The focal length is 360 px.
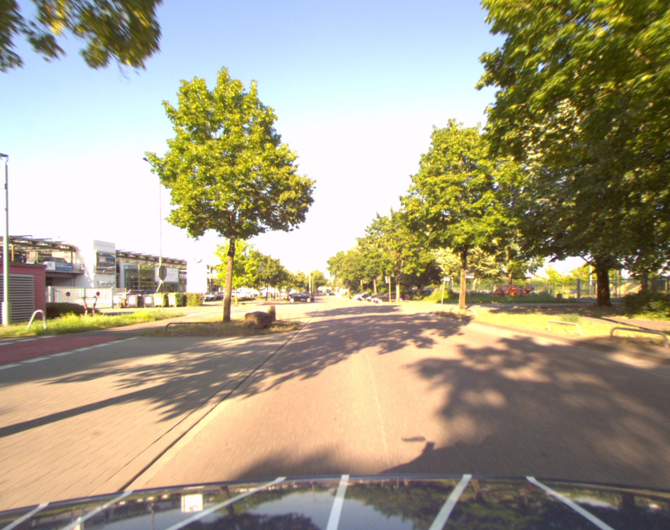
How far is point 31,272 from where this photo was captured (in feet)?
61.0

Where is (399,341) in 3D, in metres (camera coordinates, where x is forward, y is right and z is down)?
(11.22, 2.07, 2.42)

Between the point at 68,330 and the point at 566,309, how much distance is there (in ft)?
85.1

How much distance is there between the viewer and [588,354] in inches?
341

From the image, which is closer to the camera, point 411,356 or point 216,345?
point 411,356

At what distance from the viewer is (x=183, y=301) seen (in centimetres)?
3547

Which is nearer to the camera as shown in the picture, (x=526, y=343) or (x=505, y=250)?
(x=526, y=343)

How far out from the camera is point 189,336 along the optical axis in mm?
12677

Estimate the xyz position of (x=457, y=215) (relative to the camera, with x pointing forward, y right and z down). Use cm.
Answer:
(2332, 797, -313)

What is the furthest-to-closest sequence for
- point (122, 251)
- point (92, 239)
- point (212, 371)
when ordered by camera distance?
1. point (122, 251)
2. point (92, 239)
3. point (212, 371)

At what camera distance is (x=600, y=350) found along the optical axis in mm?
8414

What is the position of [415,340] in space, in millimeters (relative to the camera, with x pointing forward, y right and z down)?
(11384, 2605, 2430)

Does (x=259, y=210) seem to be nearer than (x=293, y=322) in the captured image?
Yes

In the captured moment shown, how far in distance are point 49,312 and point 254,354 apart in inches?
674

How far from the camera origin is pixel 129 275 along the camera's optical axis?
2380 inches

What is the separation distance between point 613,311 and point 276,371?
20.8 metres

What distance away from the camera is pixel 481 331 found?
13.9 m

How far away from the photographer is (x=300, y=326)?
54.7 feet

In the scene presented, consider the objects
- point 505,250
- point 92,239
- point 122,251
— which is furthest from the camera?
point 122,251

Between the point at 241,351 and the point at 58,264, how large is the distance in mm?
52422

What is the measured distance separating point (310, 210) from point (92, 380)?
35.4ft

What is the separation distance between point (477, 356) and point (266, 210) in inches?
428

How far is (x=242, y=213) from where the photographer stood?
50.3ft
